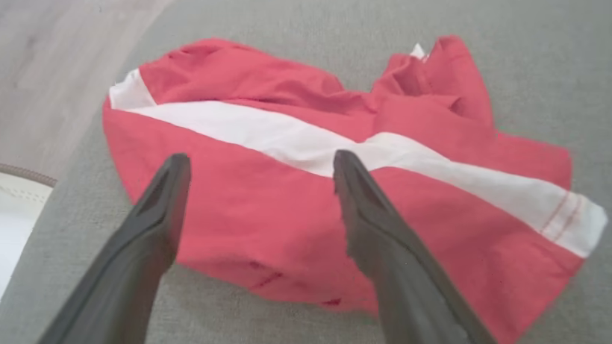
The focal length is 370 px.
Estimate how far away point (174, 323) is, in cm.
17.5
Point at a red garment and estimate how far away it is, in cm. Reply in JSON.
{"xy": [245, 70], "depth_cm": 22.9}
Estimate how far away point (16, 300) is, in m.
0.201
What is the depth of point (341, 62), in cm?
27.0
